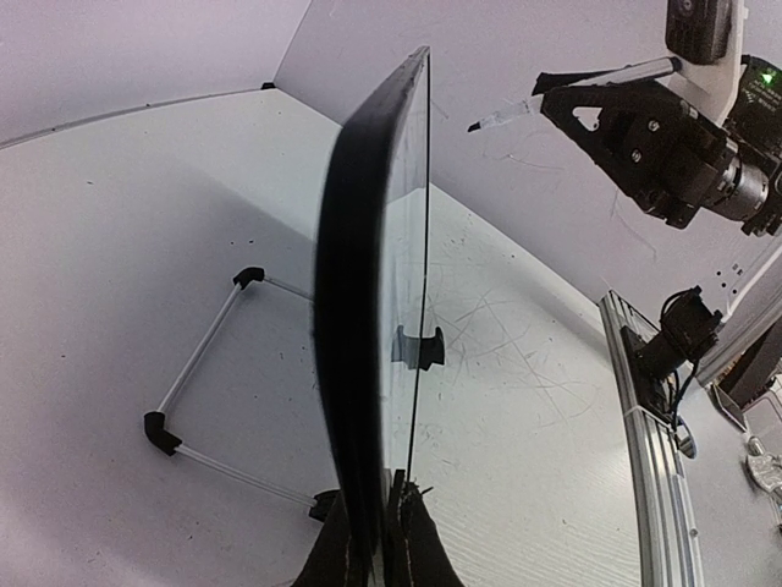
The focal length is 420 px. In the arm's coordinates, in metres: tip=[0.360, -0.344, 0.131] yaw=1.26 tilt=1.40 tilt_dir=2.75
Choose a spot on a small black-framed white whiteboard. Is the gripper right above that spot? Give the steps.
Small black-framed white whiteboard: pixel (368, 306)
Where the gripper would land: (262, 584)
Offset right in the picture ≈ -0.032 m, after correcting for the viewing angle (in raw pixels, the point is right of the landing spot)
Offset up in the picture ≈ -0.014 m, after correcting for the viewing angle (in raw pixels, the point is above the landing spot)
Picture right, in the arm's axes = (cos(yaw), sin(yaw)) = (cos(1.26), sin(1.26)) = (0.306, 0.952)
Picture up, in the arm's axes = (-sin(yaw), cos(yaw)) = (-0.952, 0.306)
Move = offset right × picture right + offset up × picture up = -0.032 × (0.306, 0.952) + (-0.014) × (-0.952, 0.306) = (0.004, -0.035) m
Target = tip + move = (0.360, -0.344) + (0.004, -0.035) = (0.364, -0.379) m
Length of the move = √(0.004² + (-0.035)²) = 0.035 m
Lined up (within 0.02 m)? 0.035 ≥ 0.02, so no
